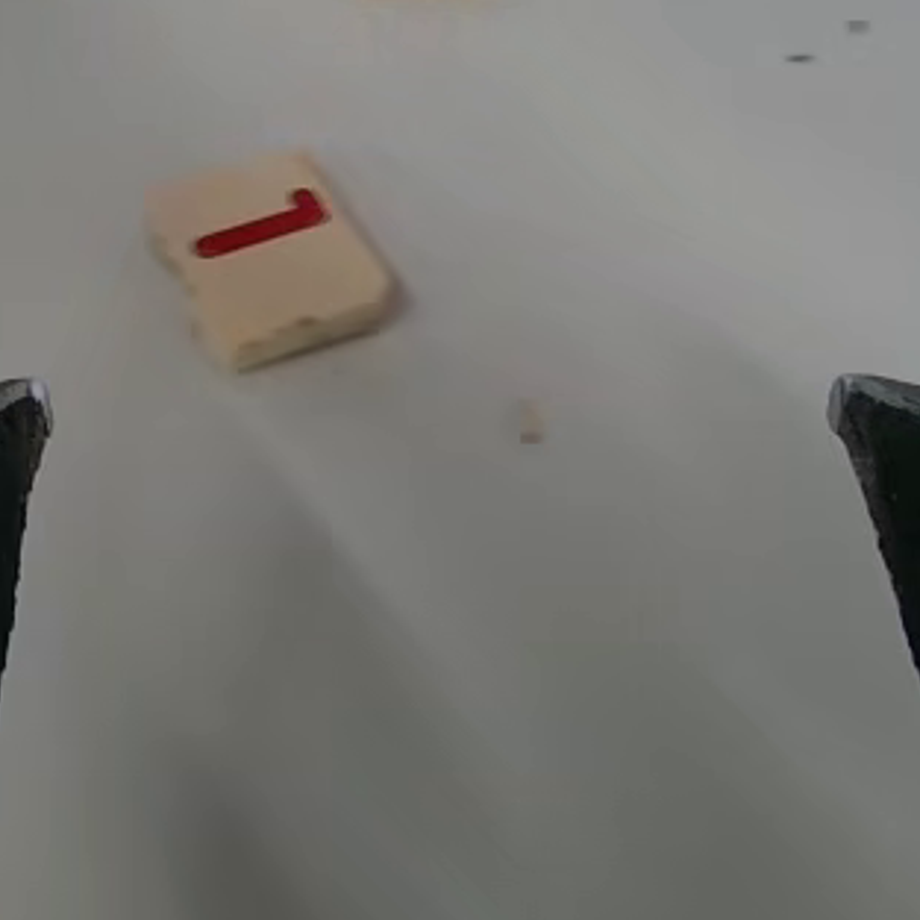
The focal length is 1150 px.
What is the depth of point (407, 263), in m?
0.172
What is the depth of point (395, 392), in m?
0.156
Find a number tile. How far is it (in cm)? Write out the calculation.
Pixel: (283, 277)
Opposite edges: (184, 288), (355, 227)
Span in pixels = √((355 − 184)² + (288 − 227)²) = 182 px
True span ≈ 2.7 cm
Distance from the camera = focal length × true span / span in pixels = 1150 × 2.7 / 182 = 17.1 cm
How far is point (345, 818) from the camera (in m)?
0.119
